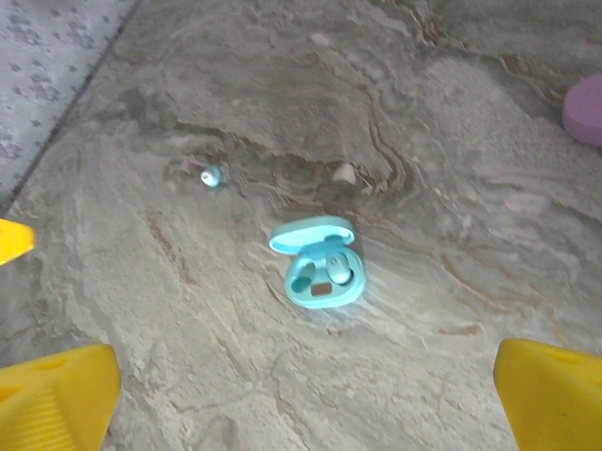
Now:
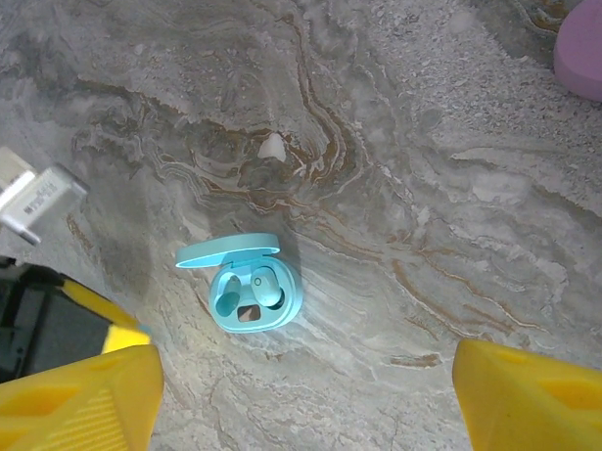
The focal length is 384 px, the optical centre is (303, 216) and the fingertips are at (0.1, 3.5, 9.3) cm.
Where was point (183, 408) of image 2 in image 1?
[244, 381]
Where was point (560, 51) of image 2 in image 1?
[568, 111]
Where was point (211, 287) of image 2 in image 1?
[287, 272]
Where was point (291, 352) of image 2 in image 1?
[351, 328]
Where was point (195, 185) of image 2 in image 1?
[275, 200]
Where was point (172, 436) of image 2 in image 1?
[230, 407]
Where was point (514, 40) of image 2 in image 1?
[533, 107]
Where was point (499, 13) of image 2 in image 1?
[522, 91]
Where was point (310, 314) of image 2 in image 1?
[370, 297]
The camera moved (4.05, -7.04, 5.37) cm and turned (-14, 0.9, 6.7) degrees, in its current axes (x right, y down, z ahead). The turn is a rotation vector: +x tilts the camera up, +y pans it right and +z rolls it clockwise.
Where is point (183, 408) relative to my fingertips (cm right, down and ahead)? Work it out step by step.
In image 1: (244, 381)
Lens distortion: small
With the camera's turn undone = (244, 381) rotated by (14, -0.9, -6.7) degrees = (255, 285)
Parallax in y = 285 − 408 = -123 px
Pixels from centre = 285 − 216 = 69 px
Depth = (focal length × move down − pixels from centre × move ahead) ÷ parallax = (384 × (-7.04) − 69 × 5.37) ÷ (-123) = (-2703.36 − 370.53) ÷ (-123) = -3073.89 ÷ (-123) = 25.0 cm
Right of the camera ≈ -7.9 cm
Down from the camera ≈ 12.7 cm
From the fingertips = (right, down, depth) − fingertips = (-7.9, 12.7, 25.0) − (0.1, 3.5, 9.3) = (-8.0, 9.2, 15.7) cm
Is that point where the fingertips would close? no
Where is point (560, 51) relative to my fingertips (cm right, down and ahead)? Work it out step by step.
In image 1: (568, 111)
Lens distortion: small
With the camera's turn undone = (568, 111) rotated by (14, -0.9, -6.7) degrees = (568, -32)
Parallax in y = -32 − 51 = -83 px
Pixels from centre = -32 − 216 = -248 px
Depth = (focal length × move down − pixels from centre × move ahead) ÷ parallax = (384 × (-7.04) − (-248) × 5.37) ÷ (-83) = (-2703.36 − (-1331.76)) ÷ (-83) = -1371.6 ÷ (-83) = 16.5 cm
Right of the camera ≈ 11.2 cm
Down from the camera ≈ -7.2 cm
From the fingertips = (right, down, depth) − fingertips = (11.2, -7.2, 16.5) − (0.1, 3.5, 9.3) = (11.1, -10.7, 7.2) cm
Is that point where the fingertips would close? no
